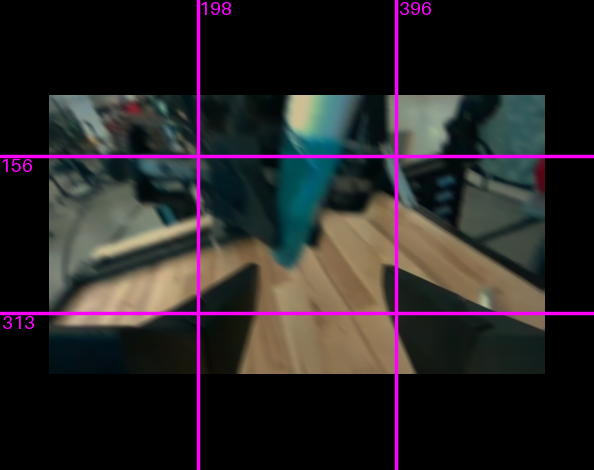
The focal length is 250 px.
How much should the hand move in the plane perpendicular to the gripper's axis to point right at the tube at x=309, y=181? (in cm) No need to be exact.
Approximately 1 cm to the left and 4 cm up.
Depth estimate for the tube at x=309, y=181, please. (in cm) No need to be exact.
That's 10 cm.
